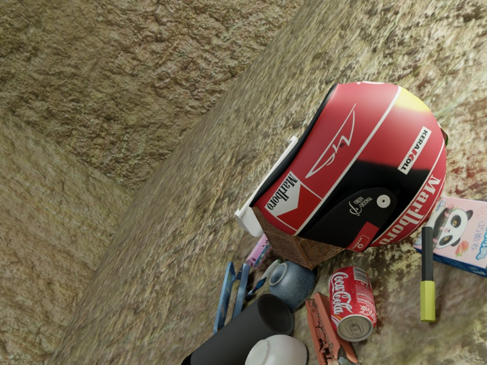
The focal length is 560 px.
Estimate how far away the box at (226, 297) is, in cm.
119.4
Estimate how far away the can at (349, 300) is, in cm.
81.0
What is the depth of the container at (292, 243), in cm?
100.9
